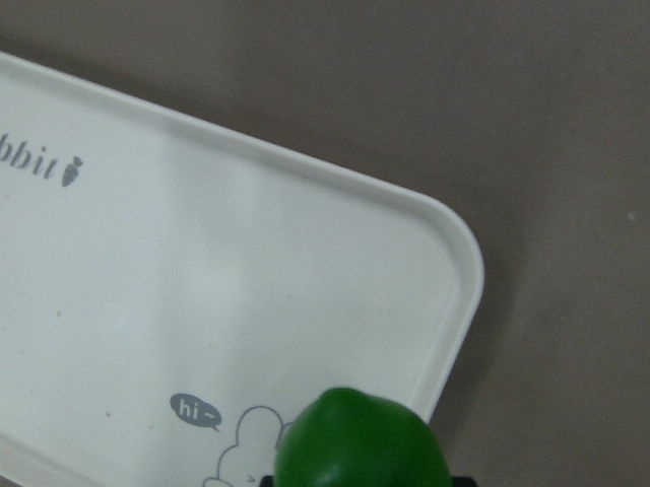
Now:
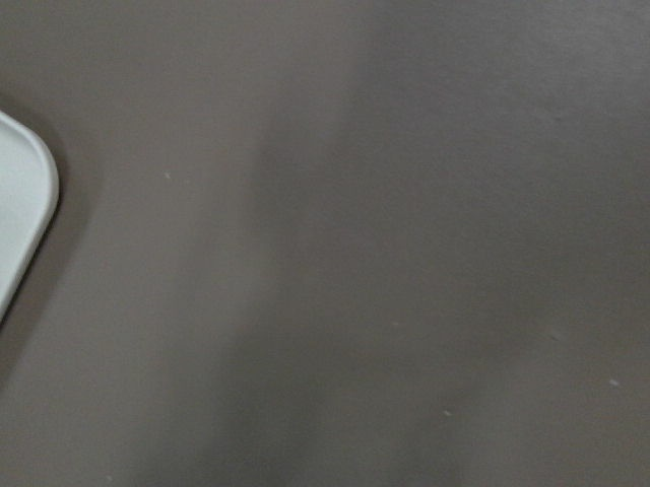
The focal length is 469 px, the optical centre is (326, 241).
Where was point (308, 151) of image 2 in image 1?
out of view
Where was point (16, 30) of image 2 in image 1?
[347, 63]
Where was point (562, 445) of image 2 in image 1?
out of view
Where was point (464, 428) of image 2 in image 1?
out of view
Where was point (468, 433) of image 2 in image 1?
out of view
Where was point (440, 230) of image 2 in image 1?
out of view
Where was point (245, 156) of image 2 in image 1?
out of view
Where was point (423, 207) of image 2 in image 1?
out of view
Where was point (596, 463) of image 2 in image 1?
out of view
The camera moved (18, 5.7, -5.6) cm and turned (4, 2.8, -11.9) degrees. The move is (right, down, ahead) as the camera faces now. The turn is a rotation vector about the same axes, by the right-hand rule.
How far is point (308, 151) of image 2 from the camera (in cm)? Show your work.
Match in image 1: out of view, so can't triangulate
Depth by eye ≈ 22.6 cm
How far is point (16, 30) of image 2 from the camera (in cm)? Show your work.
Match in image 1: (347, 63)
Lens distortion: small
Without the rotation = (347, 63) rotated by (-4, -2.8, 11.9) degrees = (356, 105)
Disparity in x = 356 − 16 = 340 px
Pixels from centre = 356 − 326 = 30 px
Depth = (focal length × move right − pixels from centre × move ahead) / disparity = (469 × 18 − 30 × (-5.6)) / 340 = (8442 − (-168)) / 340 = 8610 / 340 = 25.3 cm
